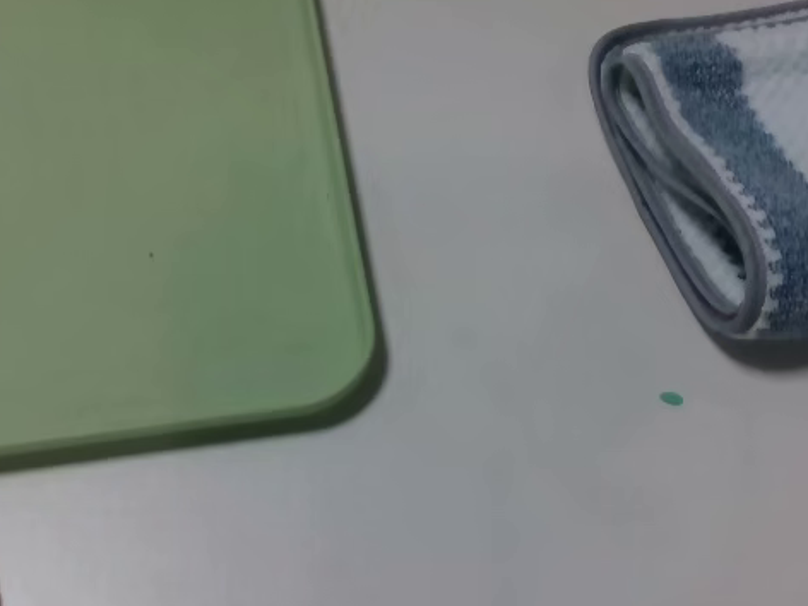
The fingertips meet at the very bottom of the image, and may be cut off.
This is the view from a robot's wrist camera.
(1) From the jaws, how far left or right is the towel at pixel (767, 132)? Use cm.
Solution: 15.7 centimeters to the right.
(2) Determine the axial distance between the fingertips and the towel at pixel (767, 132). Use cm.
Solution: 33.4 centimeters.
